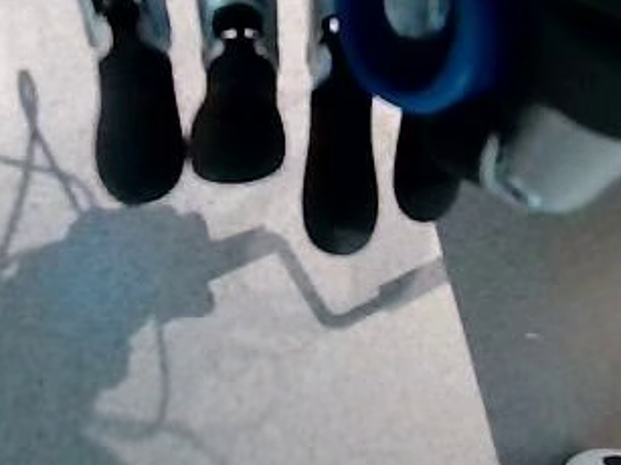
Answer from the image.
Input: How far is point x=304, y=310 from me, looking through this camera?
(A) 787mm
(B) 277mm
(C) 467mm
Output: (C) 467mm
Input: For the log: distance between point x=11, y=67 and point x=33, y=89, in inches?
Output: 0.6in
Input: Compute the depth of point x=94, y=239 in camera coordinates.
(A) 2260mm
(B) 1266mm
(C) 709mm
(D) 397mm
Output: (D) 397mm
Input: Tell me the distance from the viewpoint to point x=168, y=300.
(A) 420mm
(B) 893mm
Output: (A) 420mm
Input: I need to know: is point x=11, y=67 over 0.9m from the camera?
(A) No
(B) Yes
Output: (A) No
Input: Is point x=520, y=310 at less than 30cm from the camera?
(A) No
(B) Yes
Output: (A) No
